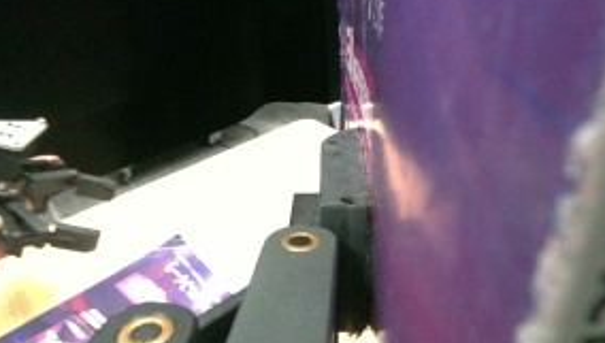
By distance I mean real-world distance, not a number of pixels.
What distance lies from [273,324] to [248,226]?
1.786ft

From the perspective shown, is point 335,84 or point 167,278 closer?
point 167,278

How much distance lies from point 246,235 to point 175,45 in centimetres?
116.8

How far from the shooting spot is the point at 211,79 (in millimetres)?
1732

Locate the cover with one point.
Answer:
[486, 96]

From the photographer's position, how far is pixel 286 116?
2.017m

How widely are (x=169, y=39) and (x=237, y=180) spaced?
1.030 metres

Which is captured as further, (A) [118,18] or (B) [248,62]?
(B) [248,62]

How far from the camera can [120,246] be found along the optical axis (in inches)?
23.53

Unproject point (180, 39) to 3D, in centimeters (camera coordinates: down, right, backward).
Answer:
(-45.0, -41.4, -157.7)

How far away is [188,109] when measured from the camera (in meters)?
1.740

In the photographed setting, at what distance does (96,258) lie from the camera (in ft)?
1.906

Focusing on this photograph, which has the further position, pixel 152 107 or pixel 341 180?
pixel 152 107

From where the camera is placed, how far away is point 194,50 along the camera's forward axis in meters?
1.629

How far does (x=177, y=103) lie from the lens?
170.0 centimetres

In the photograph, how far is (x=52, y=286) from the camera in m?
0.547

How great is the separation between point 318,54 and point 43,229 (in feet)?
5.065

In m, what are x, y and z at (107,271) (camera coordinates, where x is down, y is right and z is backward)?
(0.114, -0.223, -0.559)
